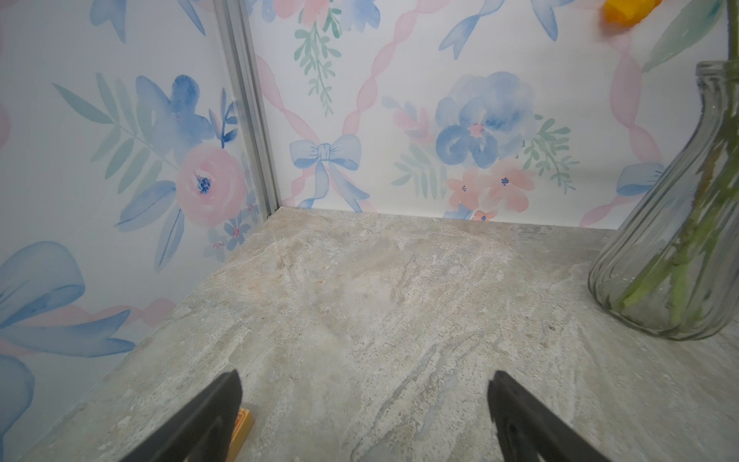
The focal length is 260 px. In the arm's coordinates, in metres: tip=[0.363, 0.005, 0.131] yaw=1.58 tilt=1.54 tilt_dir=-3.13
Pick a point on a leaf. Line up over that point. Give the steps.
Leaf: at (83, 108)
Going straight down, the gripper lands: below the image
Offset right in the image ≈ -0.275 m
Offset up in the image ≈ 0.219 m
Image right, in the arm's axes = (cos(yaw), sin(yaw)) = (cos(1.58), sin(1.58)) = (-0.009, 1.000)
Image up, in the arm's axes = (-sin(yaw), cos(yaw)) = (-1.000, -0.009)
Move = offset right × image right + offset up × image up = -0.275 × (-0.009, 1.000) + 0.219 × (-1.000, -0.009) = (-0.217, -0.277) m
Goal = tip + move = (0.363, 0.005) + (-0.217, -0.277) = (0.146, -0.272) m
Length of the move = √((-0.217)² + (-0.277)²) = 0.352 m
Lined up already (within 0.02 m)? 0.352 ≥ 0.02, so no
